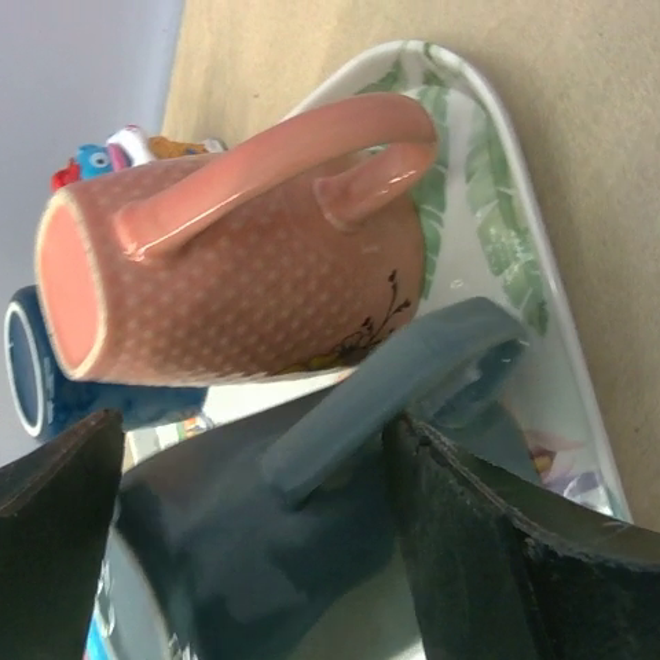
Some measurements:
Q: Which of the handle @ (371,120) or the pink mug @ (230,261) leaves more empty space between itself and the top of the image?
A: The pink mug
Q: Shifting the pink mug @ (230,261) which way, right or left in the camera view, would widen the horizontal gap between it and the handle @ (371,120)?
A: Left
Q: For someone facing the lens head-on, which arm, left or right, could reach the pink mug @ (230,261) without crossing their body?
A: Right
